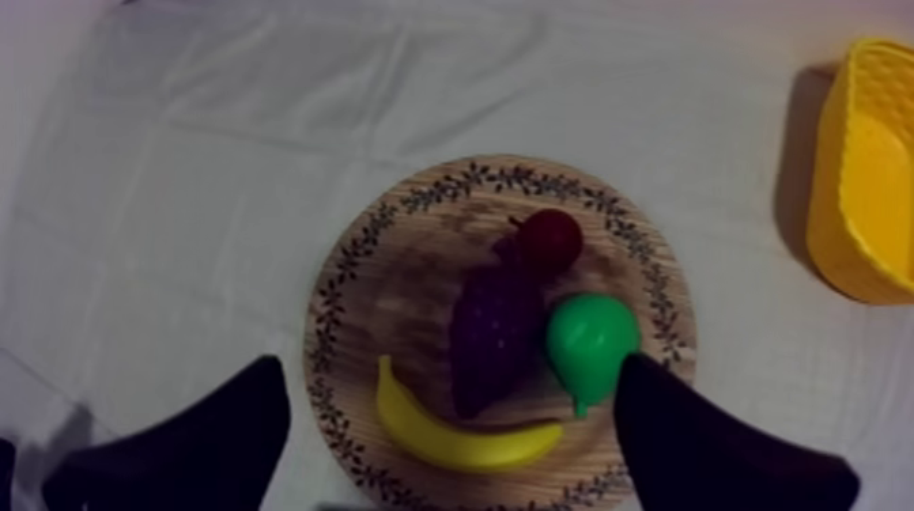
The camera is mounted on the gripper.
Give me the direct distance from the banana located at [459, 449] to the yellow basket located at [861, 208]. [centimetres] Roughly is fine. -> About 41cm.
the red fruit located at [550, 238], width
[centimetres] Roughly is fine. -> About 5cm.
